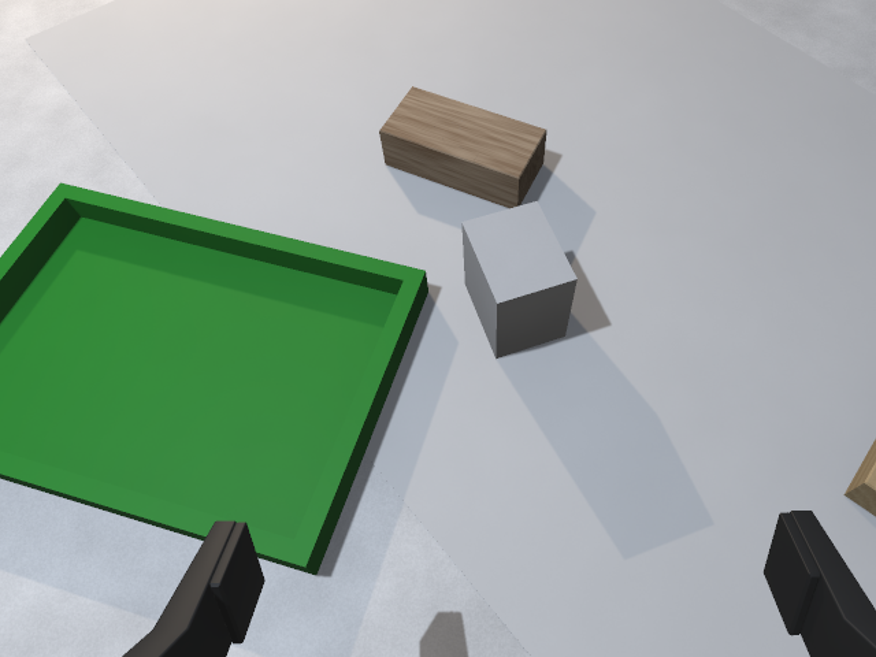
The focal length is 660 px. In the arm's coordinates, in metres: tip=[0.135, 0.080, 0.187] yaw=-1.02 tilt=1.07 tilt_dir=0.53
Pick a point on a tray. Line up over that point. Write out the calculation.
Tray: pixel (171, 370)
Spot straight below the gripper: (502, 609)
Offset right in the image ≈ -0.127 m
Offset up in the image ≈ 0.086 m
Image right, in the arm's axes = (cos(yaw), sin(yaw)) = (cos(-1.02), sin(-1.02)) = (0.523, -0.852)
Image up, in the arm's axes = (-sin(yaw), cos(yaw)) = (0.852, 0.523)
Move = offset right * image right + offset up * image up = -0.127 * (0.523, -0.852) + 0.086 * (0.852, 0.523) = (0.007, 0.153) m
New position = tip + move = (0.135, 0.080) + (0.007, 0.153) = (0.142, 0.233) m
Distance to move = sqrt(0.007^2 + 0.153^2) = 0.153 m
Lined up before moving (within 0.02 m)? 0.153 >= 0.02, so no
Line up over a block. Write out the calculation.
Block: pixel (518, 278)
Spot straight below the gripper: (502, 609)
Offset right in the image ≈ 0.006 m
Offset up in the image ≈ 0.103 m
Image right, in the arm's axes = (cos(yaw), sin(yaw)) = (cos(-1.02), sin(-1.02)) = (0.523, -0.852)
Image up, in the arm's axes = (-sin(yaw), cos(yaw)) = (0.852, 0.523)
Move = offset right * image right + offset up * image up = 0.006 * (0.523, -0.852) + 0.103 * (0.852, 0.523) = (0.091, 0.049) m
New position = tip + move = (0.135, 0.080) + (0.091, 0.049) = (0.226, 0.129) m
Distance to move = sqrt(0.091^2 + 0.049^2) = 0.103 m
Lined up before moving (within 0.02 m)? 0.103 >= 0.02, so no
